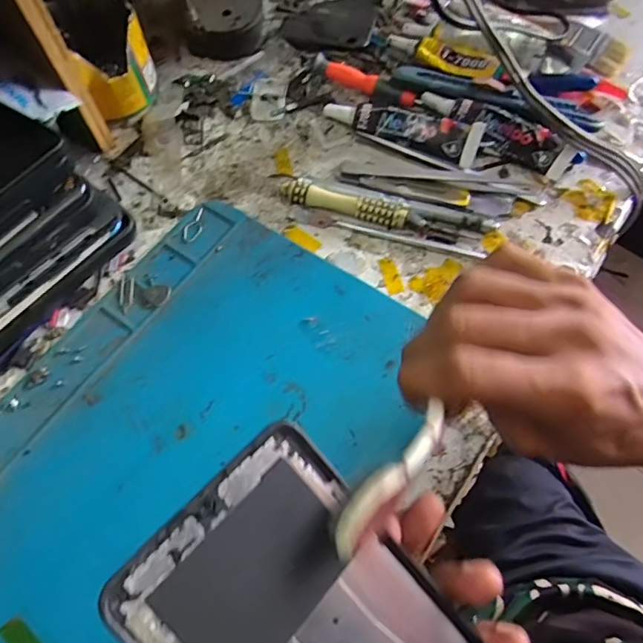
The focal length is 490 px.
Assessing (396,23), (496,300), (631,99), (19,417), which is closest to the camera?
(496,300)

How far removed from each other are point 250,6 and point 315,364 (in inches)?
11.67

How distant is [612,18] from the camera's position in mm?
410

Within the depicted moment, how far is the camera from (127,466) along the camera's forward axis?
25.3cm

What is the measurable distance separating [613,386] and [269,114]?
0.952ft

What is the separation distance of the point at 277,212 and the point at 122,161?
120 millimetres

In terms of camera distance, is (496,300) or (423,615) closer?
(423,615)

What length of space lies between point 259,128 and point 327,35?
10.6 centimetres

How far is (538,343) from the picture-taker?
0.591ft

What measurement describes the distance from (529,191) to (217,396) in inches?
9.39

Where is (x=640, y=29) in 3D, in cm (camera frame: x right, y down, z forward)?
(26.4, -24.2, 40.4)

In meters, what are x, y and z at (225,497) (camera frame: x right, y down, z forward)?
(-0.029, 0.053, 0.147)

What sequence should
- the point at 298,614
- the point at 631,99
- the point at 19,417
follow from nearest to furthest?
the point at 298,614
the point at 19,417
the point at 631,99

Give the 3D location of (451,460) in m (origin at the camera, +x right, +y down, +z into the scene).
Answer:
(0.066, 0.071, 0.251)

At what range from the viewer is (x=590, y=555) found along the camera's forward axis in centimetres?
50.0

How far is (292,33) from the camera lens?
0.391 m

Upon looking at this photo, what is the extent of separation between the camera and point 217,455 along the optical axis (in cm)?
25.3

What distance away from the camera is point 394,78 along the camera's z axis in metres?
0.362

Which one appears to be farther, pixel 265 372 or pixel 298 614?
pixel 265 372

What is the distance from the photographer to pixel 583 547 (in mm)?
508

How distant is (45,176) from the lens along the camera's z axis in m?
0.245

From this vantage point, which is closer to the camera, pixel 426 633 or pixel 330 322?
pixel 426 633

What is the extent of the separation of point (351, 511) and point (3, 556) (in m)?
0.194
